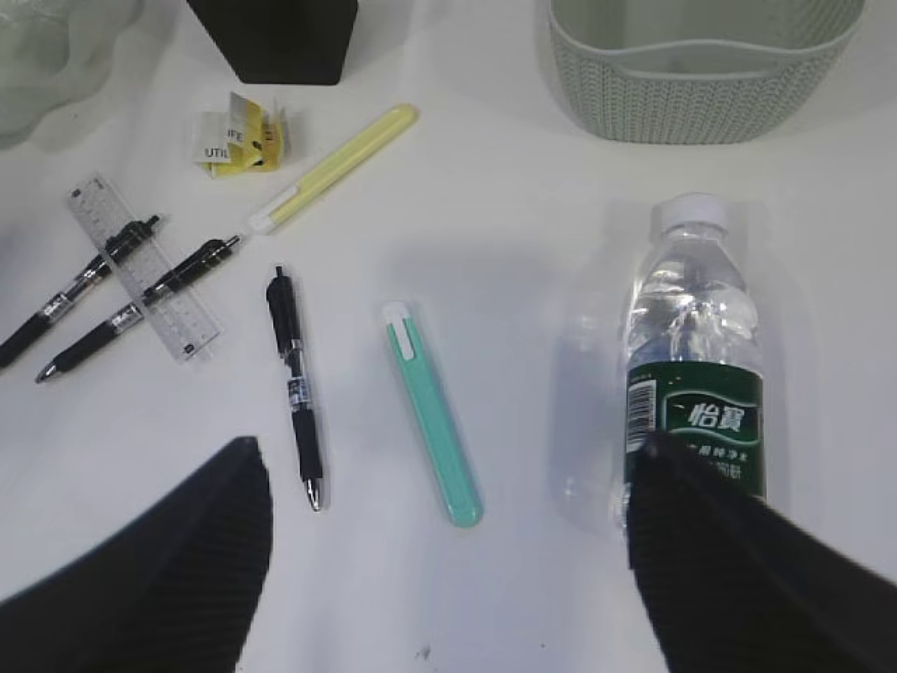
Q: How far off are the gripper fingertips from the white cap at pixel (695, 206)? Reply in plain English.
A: It's 0.269m.
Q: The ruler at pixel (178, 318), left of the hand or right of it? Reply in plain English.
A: Hmm, left.
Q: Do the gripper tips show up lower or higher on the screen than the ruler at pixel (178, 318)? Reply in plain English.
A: The gripper tips are lower in the photo.
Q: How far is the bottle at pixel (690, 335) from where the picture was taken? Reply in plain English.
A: Somewhere near 0.313m.
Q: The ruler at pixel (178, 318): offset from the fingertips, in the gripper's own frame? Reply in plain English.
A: In the end effector's own frame, reaching the ruler at pixel (178, 318) takes a move of 0.158m to the left, 0.106m down and 0.287m forward.
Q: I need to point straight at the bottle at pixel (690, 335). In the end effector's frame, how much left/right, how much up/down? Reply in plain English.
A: To line the gripper up with the bottle at pixel (690, 335) in its own frame, it should move 0.114m to the right and 0.067m down.
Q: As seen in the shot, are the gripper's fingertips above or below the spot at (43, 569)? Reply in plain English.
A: The gripper's fingertips appear above the spot at (43, 569) in the shot.
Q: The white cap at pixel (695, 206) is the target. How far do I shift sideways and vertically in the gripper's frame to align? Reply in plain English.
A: In the gripper's own frame, pointing the fingers straight at the white cap at pixel (695, 206) calls for a shift of 0.131m to the right and 0.023m down.
